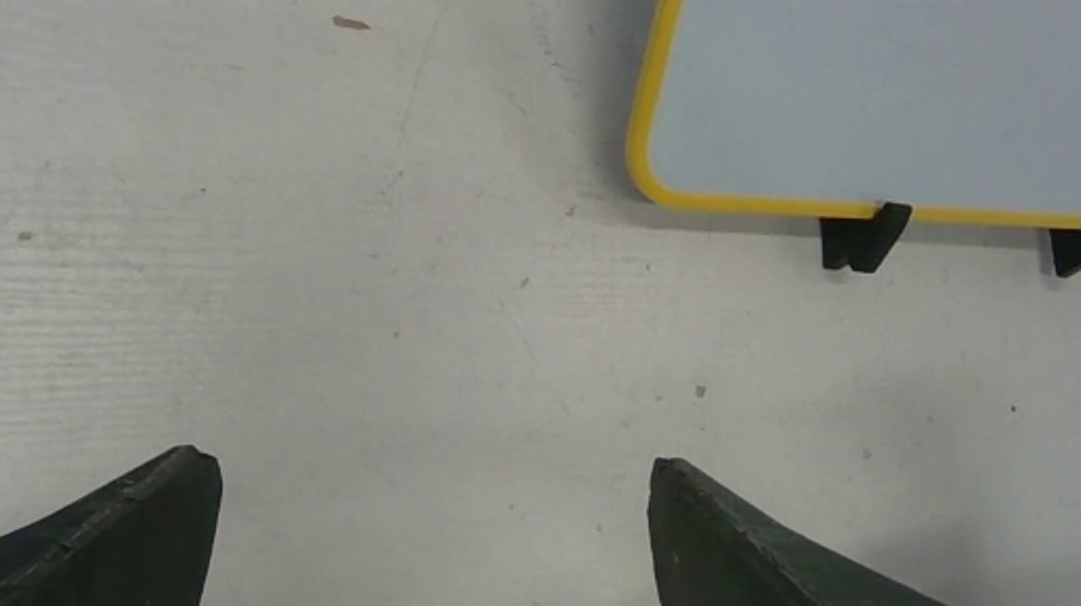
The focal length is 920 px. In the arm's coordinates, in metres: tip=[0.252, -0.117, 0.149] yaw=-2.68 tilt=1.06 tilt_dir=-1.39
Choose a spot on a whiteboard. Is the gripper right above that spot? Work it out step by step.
Whiteboard: at (984, 34)
Spot straight below the gripper: (231, 468)
Offset right in the image ≈ 0.258 m
Offset up in the image ≈ 0.166 m
Image right, in the arm's axes = (cos(yaw), sin(yaw)) = (cos(-2.68), sin(-2.68)) = (-0.895, -0.445)
Image up, in the arm's axes = (-sin(yaw), cos(yaw)) = (0.445, -0.895)
Move = offset right × image right + offset up × image up = 0.258 × (-0.895, -0.445) + 0.166 × (0.445, -0.895) = (-0.157, -0.263) m
Target = tip + move = (0.252, -0.117) + (-0.157, -0.263) = (0.095, -0.380) m
Length of the move = √((-0.157)² + (-0.263)²) = 0.306 m
Lined up (within 0.02 m)? 0.306 ≥ 0.02, so no
